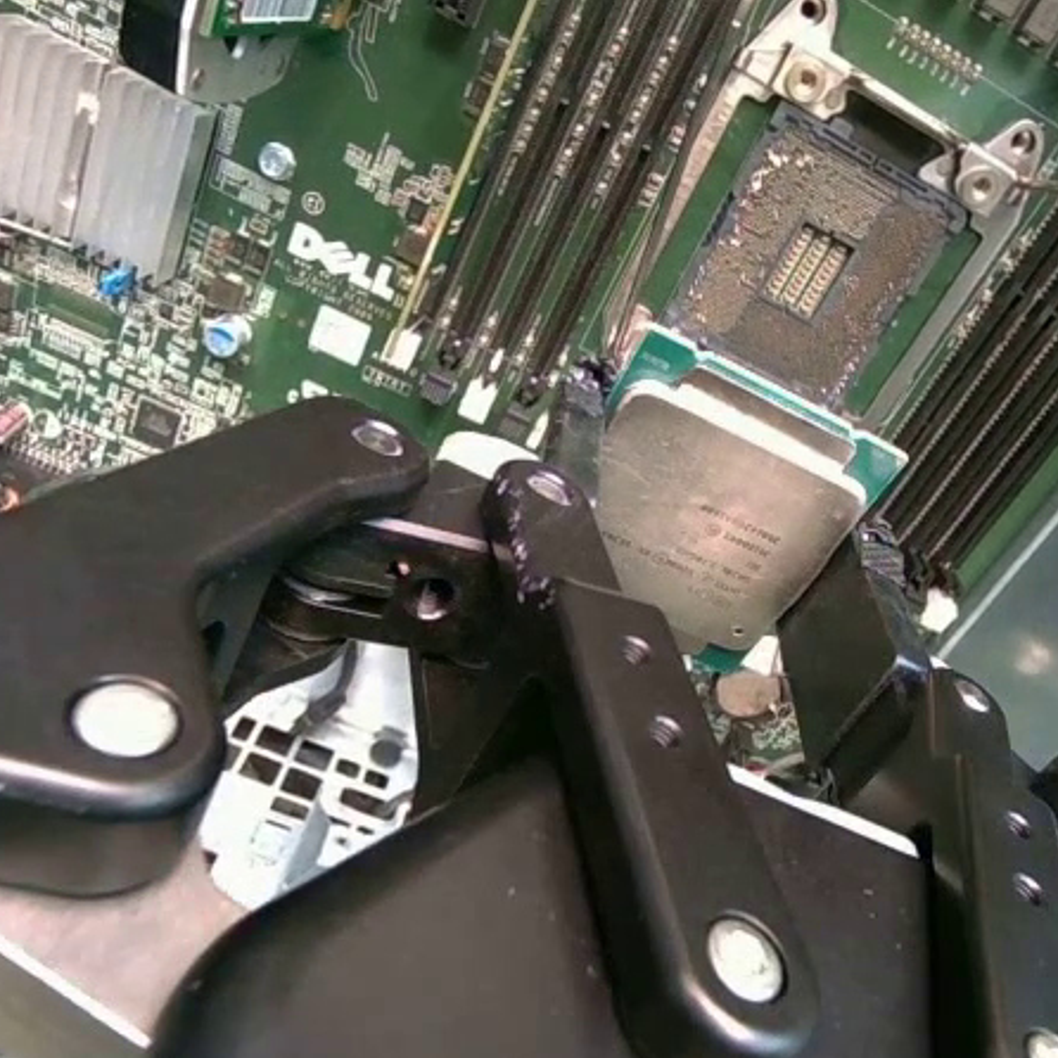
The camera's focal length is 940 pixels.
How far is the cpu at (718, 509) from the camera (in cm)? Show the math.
Physical span ≈ 4.1 cm
Edge pixels: (601, 444), (821, 566)
Span in pixels = √((821 − 601)² + (566 − 444)²) = 252 px
Depth = focal length × physical span / span in pixels = 940 × 4.1 / 252 = 15.3 cm
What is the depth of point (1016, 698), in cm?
23.7
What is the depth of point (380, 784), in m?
0.307
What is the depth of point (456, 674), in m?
0.111
